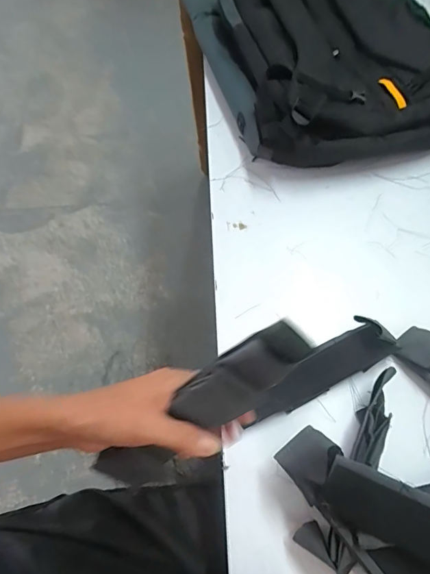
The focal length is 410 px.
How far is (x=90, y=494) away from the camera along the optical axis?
444 mm

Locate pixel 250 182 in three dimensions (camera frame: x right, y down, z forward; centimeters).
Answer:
(5.2, -14.9, 60.4)

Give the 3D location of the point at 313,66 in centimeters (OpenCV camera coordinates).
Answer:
(14.2, -31.1, 60.5)

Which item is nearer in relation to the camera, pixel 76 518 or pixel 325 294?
pixel 76 518

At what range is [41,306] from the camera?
4.768 feet

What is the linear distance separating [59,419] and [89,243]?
1445mm

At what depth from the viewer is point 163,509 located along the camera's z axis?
18.38 inches

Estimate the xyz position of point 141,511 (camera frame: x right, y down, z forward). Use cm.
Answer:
(-8.5, 26.0, 45.1)

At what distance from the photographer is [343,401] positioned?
0.42 m

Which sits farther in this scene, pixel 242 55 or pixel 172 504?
pixel 242 55

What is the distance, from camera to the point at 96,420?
0.882ft

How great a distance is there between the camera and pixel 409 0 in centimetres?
72.2

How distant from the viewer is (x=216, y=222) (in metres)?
0.56

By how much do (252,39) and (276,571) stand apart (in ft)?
2.46

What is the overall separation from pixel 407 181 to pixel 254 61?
12.48 inches

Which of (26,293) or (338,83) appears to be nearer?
(338,83)

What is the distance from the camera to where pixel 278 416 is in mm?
413

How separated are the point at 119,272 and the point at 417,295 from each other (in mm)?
1204

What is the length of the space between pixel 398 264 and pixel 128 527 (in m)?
0.45

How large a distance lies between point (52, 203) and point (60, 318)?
572 mm

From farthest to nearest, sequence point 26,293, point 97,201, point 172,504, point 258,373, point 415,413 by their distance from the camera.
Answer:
point 97,201 → point 26,293 → point 172,504 → point 415,413 → point 258,373

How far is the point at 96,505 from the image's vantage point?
434 mm

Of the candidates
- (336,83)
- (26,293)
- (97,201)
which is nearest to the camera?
(336,83)
